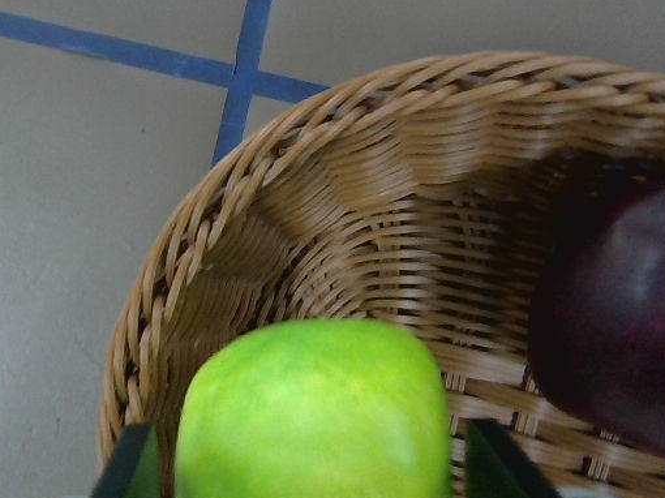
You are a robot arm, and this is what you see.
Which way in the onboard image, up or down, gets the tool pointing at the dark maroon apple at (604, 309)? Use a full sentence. The gripper, to aim squarely at the dark maroon apple at (604, 309), must move in the image up.
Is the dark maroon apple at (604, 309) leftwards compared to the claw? No.
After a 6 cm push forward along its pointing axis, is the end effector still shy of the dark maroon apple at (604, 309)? No.
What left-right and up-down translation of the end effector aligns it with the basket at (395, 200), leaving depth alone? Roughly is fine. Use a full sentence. Getting the TCP in line with the basket takes 4 cm right and 6 cm up.
